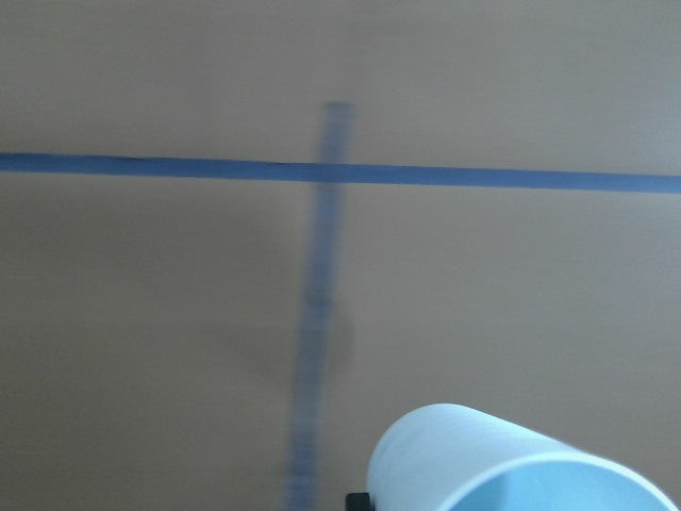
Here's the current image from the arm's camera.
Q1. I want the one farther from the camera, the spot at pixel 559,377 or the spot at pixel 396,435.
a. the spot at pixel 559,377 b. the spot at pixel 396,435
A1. a. the spot at pixel 559,377

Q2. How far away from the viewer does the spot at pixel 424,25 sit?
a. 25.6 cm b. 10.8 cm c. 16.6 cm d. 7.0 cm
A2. a. 25.6 cm

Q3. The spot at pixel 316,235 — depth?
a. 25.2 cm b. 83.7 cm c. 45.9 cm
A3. a. 25.2 cm

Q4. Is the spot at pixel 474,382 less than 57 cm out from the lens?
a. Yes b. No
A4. a. Yes

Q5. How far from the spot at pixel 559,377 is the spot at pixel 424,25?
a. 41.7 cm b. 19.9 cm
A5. b. 19.9 cm

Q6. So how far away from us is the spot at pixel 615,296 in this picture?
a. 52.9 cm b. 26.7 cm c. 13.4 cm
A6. b. 26.7 cm

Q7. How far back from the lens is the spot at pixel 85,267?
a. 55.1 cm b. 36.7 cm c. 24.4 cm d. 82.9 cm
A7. c. 24.4 cm

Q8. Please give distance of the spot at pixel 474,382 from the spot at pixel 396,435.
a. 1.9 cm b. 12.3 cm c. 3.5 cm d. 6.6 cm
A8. d. 6.6 cm

